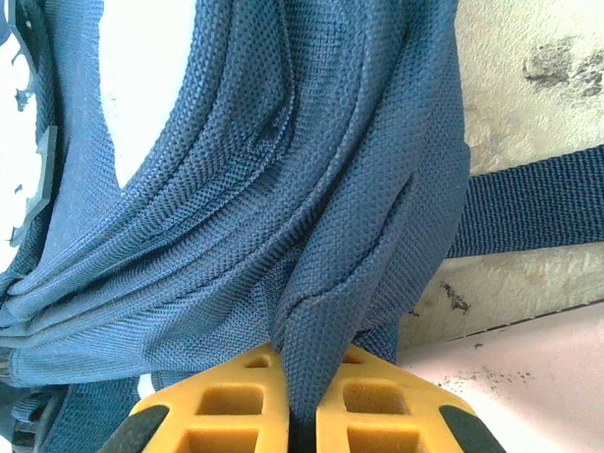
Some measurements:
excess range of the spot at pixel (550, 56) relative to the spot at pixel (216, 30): 3.7cm.
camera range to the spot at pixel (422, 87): 7.1cm.
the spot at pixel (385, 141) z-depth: 7.2cm.
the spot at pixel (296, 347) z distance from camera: 7.1cm.
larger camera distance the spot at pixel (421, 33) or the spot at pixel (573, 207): The spot at pixel (573, 207).
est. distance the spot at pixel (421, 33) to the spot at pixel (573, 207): 6.8cm.
